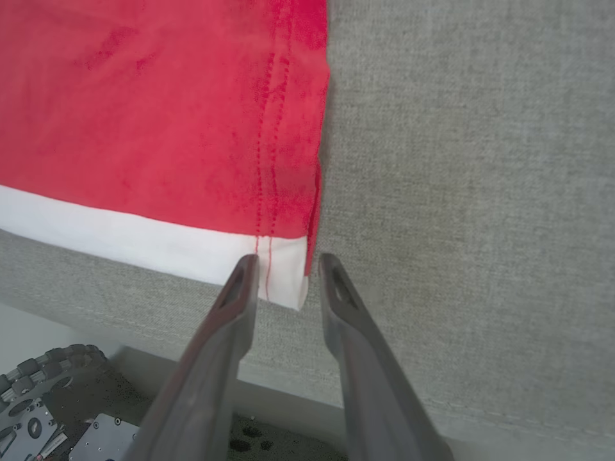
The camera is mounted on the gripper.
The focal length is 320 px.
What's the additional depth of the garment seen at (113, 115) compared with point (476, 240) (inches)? 0.9 inches.
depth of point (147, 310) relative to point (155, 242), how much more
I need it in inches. 1.0 inches.
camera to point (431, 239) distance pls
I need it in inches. 3.9 inches.
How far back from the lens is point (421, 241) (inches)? 4.0 inches.
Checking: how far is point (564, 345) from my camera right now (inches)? 3.8 inches.
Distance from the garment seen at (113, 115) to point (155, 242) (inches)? 2.1 inches.
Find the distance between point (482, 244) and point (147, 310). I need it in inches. 5.6 inches.
